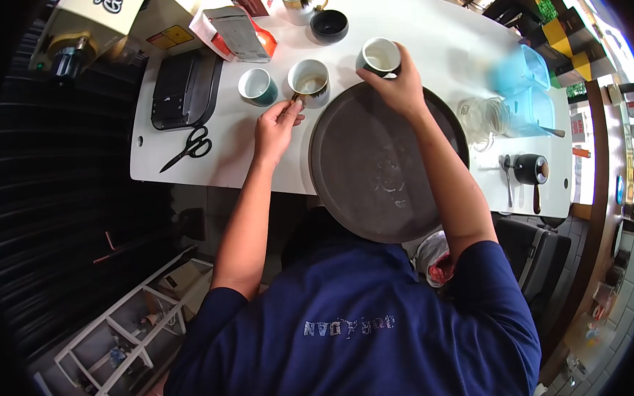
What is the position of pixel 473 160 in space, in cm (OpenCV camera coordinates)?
(37.4, -9.0, 43.1)

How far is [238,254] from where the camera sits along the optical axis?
0.337 meters

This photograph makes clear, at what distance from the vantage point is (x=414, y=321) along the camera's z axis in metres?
0.189

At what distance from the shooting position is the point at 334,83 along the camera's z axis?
436 mm

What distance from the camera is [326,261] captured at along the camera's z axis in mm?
327

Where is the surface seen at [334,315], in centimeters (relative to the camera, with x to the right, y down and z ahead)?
(1.9, 12.6, 21.3)

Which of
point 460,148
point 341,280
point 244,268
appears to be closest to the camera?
point 341,280

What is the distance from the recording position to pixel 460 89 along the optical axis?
1.301ft

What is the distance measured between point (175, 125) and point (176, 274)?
44.48 inches

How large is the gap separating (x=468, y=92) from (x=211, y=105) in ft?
2.036

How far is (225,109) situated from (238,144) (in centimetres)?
10.0

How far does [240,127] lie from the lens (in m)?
0.467

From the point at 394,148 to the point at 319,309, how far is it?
1.133 ft

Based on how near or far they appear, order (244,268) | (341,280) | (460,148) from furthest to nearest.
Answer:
(460,148) > (244,268) > (341,280)

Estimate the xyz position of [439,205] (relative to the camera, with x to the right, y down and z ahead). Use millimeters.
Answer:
(205, 13, 330)

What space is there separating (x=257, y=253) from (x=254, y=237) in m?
0.030

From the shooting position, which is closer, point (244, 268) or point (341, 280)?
point (341, 280)

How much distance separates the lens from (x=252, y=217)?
35.6 cm

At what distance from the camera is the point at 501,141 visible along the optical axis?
416mm

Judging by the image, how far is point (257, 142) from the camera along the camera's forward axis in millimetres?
366

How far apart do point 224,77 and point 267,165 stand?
11.92 inches

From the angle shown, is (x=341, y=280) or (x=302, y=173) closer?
(x=341, y=280)

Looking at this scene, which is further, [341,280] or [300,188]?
[300,188]
